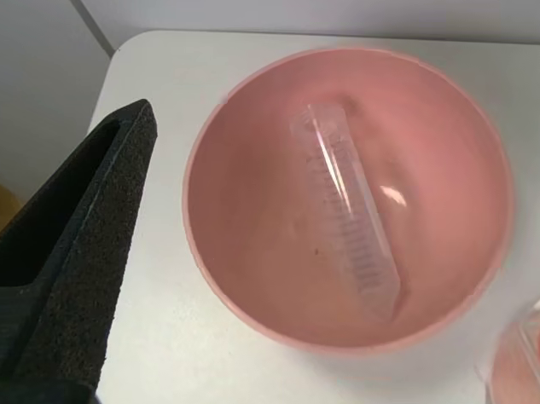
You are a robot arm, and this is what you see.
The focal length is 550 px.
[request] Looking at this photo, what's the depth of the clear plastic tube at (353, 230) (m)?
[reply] ~0.299m
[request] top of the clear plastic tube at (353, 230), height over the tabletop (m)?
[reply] ~0.043m
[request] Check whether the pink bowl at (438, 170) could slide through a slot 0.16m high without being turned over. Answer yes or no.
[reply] yes
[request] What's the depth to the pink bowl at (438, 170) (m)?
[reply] ~0.295m
